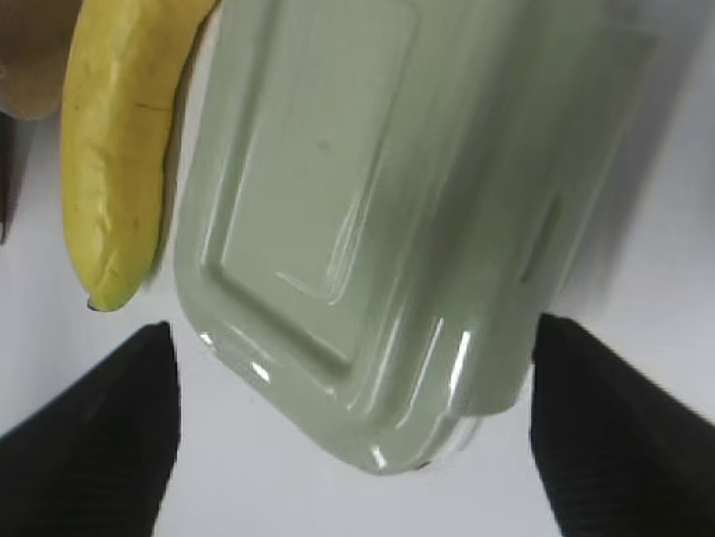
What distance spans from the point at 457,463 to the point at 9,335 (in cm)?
32.2

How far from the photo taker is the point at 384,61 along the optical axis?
14.4cm

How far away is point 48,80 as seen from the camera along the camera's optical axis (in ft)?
0.99

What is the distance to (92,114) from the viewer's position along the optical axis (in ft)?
0.88

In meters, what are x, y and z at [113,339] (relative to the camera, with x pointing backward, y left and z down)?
(-0.346, 0.121, 0.035)

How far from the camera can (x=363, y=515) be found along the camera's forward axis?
0.25 meters

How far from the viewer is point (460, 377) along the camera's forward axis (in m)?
0.15

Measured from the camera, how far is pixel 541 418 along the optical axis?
0.12 meters

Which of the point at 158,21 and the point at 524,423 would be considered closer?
the point at 524,423

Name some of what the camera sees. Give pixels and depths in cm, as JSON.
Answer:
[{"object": "lunch box", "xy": [385, 165], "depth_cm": 14.7}]

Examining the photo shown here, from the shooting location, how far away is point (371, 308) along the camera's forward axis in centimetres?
15.5

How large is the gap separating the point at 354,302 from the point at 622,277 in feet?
0.23

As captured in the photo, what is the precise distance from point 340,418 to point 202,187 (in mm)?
75

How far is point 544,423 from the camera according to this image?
116mm

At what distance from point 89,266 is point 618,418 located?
9.96 inches

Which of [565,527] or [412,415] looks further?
[412,415]

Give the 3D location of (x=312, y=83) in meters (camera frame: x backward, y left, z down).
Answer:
(-0.159, 0.011, -0.043)

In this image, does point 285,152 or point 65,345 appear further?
point 65,345
